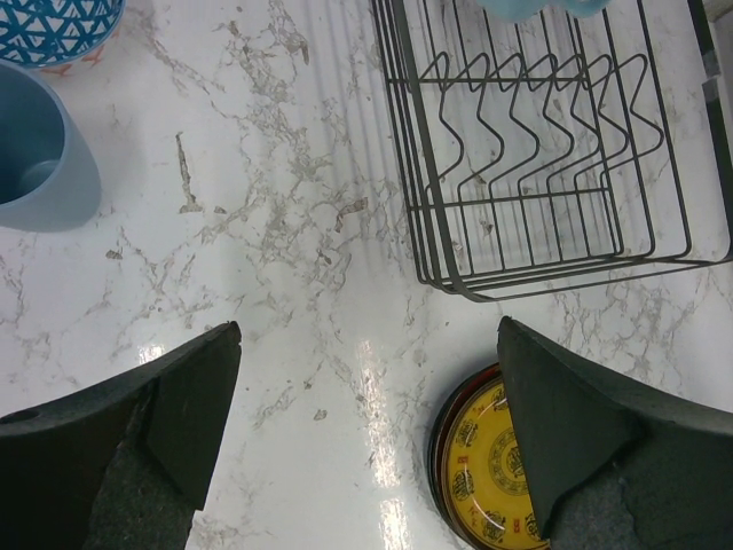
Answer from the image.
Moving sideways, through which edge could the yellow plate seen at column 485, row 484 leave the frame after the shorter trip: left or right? right
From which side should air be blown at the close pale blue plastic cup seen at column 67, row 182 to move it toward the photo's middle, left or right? left
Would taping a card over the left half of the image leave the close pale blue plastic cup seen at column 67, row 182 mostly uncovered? no
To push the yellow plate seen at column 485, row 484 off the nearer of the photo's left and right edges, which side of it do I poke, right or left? left
